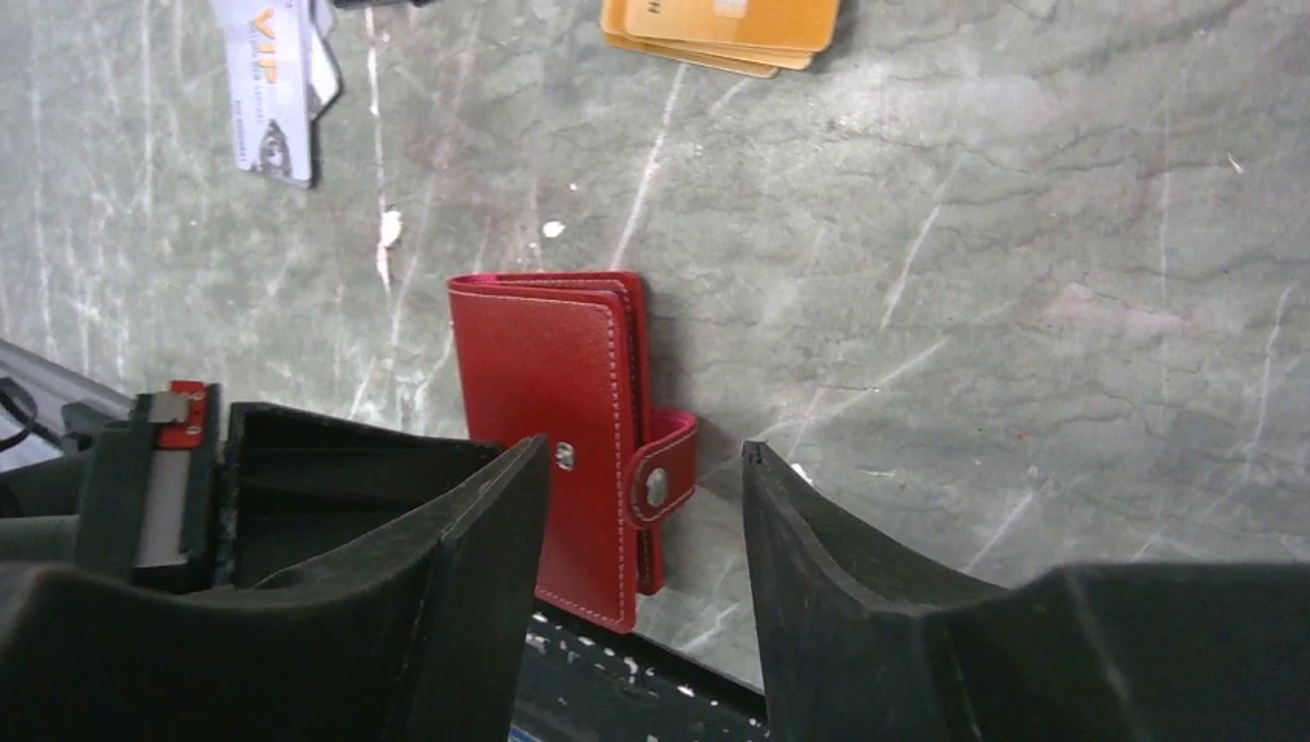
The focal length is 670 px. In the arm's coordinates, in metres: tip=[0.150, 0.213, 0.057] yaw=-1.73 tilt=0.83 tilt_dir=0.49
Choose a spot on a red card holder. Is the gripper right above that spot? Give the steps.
Red card holder: pixel (552, 351)
Spot straight below the gripper: (743, 399)
Error right in the picture: about -0.051 m
Error up in the picture: about 0.011 m
Picture right, in the arm's axes = (cos(yaw), sin(yaw)) = (cos(-1.73), sin(-1.73)) = (-0.159, -0.987)
Picture up, in the arm's axes = (-sin(yaw), cos(yaw)) = (0.987, -0.159)
Move = error right * picture right + error up * picture up = -0.051 * (-0.159, -0.987) + 0.011 * (0.987, -0.159) = (0.019, 0.049) m
Goal = tip + move = (0.150, 0.213) + (0.019, 0.049) = (0.169, 0.262) m
Distance to move = sqrt(0.019^2 + 0.049^2) = 0.053 m
Lined up (within 0.02 m)? 0.053 >= 0.02, so no
